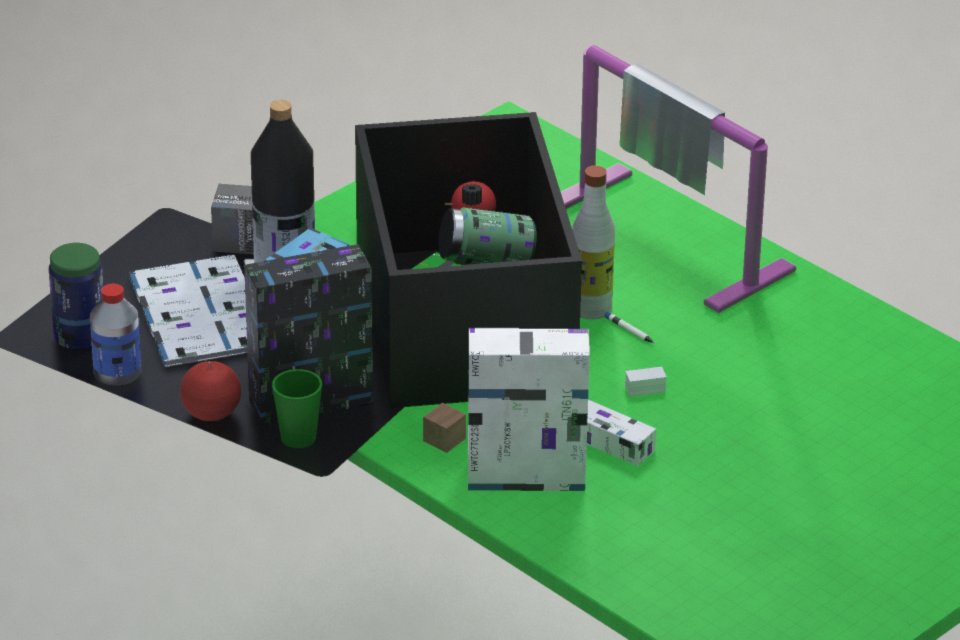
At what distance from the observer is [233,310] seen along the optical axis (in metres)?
4.955

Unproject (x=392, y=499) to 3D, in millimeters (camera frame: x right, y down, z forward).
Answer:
(-152, 312, 6084)

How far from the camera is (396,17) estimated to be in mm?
7428

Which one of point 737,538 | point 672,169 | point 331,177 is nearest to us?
point 737,538

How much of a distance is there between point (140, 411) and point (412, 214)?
1369 millimetres

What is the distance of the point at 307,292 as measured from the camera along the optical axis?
4653 mm

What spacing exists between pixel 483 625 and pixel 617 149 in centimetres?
149.4

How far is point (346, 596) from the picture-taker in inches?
231.08

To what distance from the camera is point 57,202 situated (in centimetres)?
683.7

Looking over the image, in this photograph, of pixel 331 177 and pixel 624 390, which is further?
pixel 331 177

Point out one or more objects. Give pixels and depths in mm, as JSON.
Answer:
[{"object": "box", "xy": [310, 326], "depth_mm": 4686}, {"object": "gear", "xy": [472, 194], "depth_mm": 4920}]

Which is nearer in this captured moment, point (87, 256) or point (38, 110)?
point (87, 256)

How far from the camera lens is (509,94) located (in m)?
7.179

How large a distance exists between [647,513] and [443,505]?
0.269 meters

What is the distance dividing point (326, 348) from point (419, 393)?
15.3 cm

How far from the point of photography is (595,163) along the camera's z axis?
17.056 ft

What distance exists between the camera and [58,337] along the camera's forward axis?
16.030 ft

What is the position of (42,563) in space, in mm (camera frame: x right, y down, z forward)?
(-741, 412, 5933)
